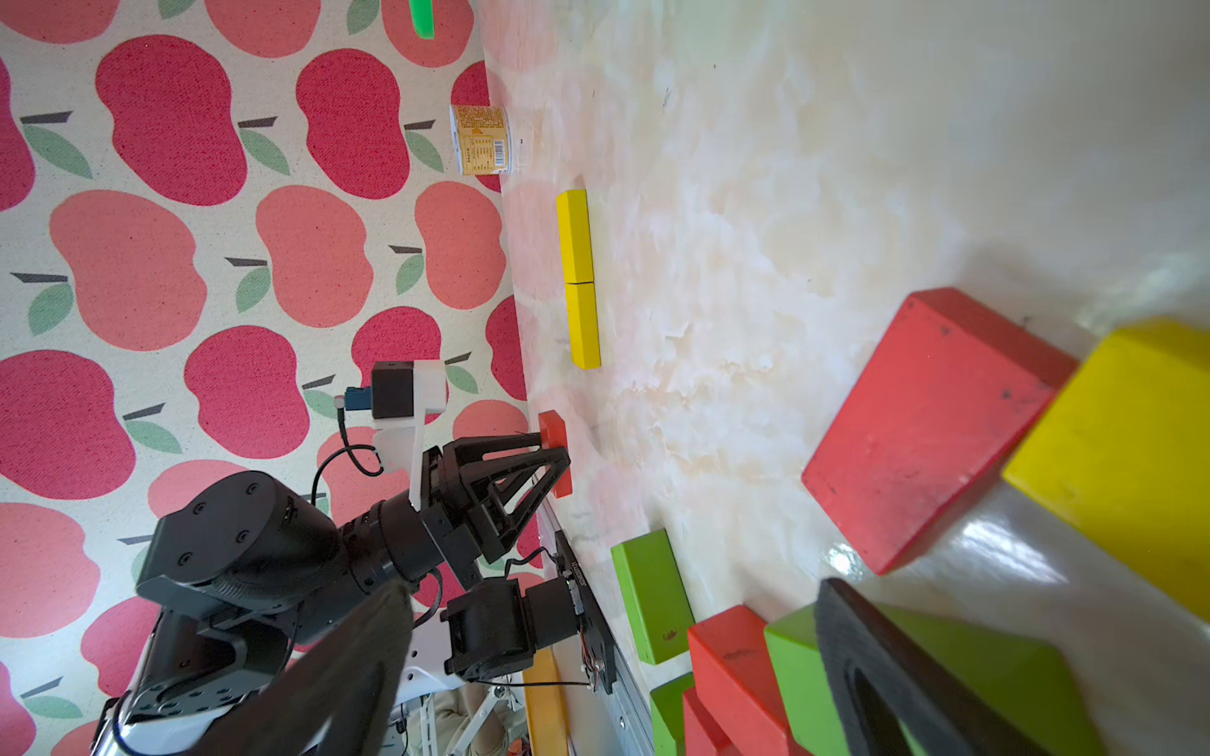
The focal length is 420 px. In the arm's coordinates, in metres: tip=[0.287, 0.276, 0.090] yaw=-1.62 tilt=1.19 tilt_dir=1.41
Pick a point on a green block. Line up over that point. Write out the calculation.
Green block: at (645, 562)
Spot straight below the gripper: (833, 526)
Error right in the image ≈ -0.107 m
Error up in the image ≈ -0.108 m
Image right, in the arm's axes = (cos(yaw), sin(yaw)) = (cos(-1.62), sin(-1.62)) = (-0.049, -0.999)
Image up, in the arm's axes = (-sin(yaw), cos(yaw)) = (0.999, -0.049)
Move = error right × image right + error up × image up = -0.107 × (-0.049, -0.999) + (-0.108) × (0.999, -0.049) = (-0.103, 0.112) m
Goal = tip + move = (0.287, 0.276) + (-0.103, 0.112) = (0.184, 0.388) m
Distance to move = √((-0.103)² + 0.112²) = 0.152 m
Lined up before the move (within 0.02 m)? 0.152 ≥ 0.02, so no
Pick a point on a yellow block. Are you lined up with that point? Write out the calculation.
Yellow block: at (573, 200)
Spot straight below the gripper: (833, 526)
Error right in the image ≈ -0.235 m
Error up in the image ≈ 0.077 m
Image right, in the arm's axes = (cos(yaw), sin(yaw)) = (cos(-1.62), sin(-1.62)) = (-0.049, -0.999)
Image up, in the arm's axes = (-sin(yaw), cos(yaw)) = (0.999, -0.049)
Move = error right × image right + error up × image up = -0.235 × (-0.049, -0.999) + 0.077 × (0.999, -0.049) = (0.088, 0.231) m
Goal = tip + move = (0.287, 0.276) + (0.088, 0.231) = (0.375, 0.507) m
Distance to move = √(0.088² + 0.231²) = 0.247 m
Lined up (within 0.02 m)? 0.247 ≥ 0.02, so no
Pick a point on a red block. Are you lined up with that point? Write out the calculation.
Red block: at (960, 379)
Spot straight below the gripper: (833, 526)
Error right in the image ≈ 0.020 m
Error up in the image ≈ 0.049 m
Image right, in the arm's axes = (cos(yaw), sin(yaw)) = (cos(-1.62), sin(-1.62)) = (-0.049, -0.999)
Image up, in the arm's axes = (-sin(yaw), cos(yaw)) = (0.999, -0.049)
Move = error right × image right + error up × image up = 0.020 × (-0.049, -0.999) + 0.049 × (0.999, -0.049) = (0.048, -0.022) m
Goal = tip + move = (0.287, 0.276) + (0.048, -0.022) = (0.335, 0.254) m
Distance to move = √(0.048² + (-0.022)²) = 0.053 m
Lined up (within 0.02 m)? 0.053 ≥ 0.02, so no
